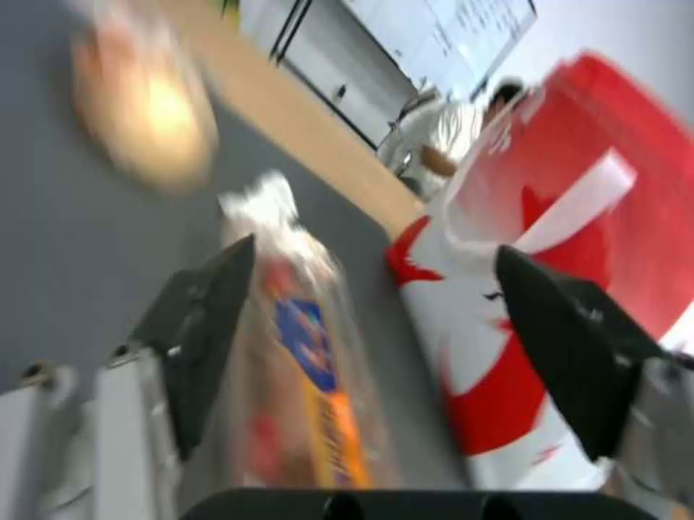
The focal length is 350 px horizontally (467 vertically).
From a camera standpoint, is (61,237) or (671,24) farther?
(671,24)

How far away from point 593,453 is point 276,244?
24.0 cm

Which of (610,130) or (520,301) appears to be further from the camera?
(610,130)

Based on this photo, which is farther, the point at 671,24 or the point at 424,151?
the point at 671,24

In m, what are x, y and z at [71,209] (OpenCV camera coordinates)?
(-0.160, -0.023, 0.202)

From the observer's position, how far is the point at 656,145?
0.247m

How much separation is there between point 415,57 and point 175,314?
3.184 metres

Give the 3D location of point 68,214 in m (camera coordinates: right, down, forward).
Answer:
(-0.159, -0.020, 0.199)

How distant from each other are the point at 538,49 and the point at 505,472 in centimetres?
322.2

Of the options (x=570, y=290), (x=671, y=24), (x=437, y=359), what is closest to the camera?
(x=570, y=290)

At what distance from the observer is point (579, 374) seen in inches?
3.51

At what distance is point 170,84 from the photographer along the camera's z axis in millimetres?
237

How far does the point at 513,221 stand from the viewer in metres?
0.319

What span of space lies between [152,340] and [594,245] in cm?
30.2

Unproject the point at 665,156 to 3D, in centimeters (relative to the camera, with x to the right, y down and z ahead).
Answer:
(22.5, -5.6, 24.5)

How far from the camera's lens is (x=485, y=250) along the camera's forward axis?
0.323 m

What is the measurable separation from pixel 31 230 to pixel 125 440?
0.176 meters

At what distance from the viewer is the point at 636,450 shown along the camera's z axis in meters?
0.074

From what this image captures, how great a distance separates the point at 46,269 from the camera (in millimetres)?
175

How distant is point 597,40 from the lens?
283.6cm

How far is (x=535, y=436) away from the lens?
0.310 metres

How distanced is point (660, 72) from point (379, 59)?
2.497 m

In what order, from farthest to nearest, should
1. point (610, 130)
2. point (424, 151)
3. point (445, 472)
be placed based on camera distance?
point (424, 151) → point (445, 472) → point (610, 130)
